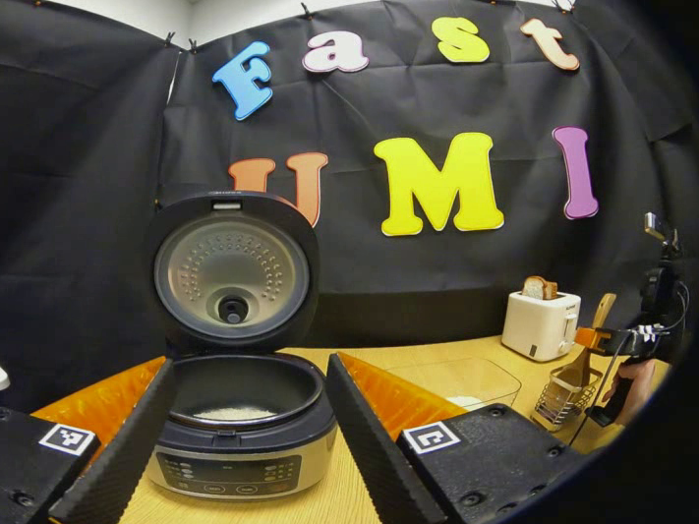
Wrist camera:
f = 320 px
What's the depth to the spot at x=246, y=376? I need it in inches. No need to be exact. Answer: 15 in
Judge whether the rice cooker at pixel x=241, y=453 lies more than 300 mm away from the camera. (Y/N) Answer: N
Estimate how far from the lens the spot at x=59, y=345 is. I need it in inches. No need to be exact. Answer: 23 in
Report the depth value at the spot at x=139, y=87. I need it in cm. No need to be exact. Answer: 75 cm
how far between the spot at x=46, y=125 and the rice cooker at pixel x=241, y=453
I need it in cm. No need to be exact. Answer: 98 cm
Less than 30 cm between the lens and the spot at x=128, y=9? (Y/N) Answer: N
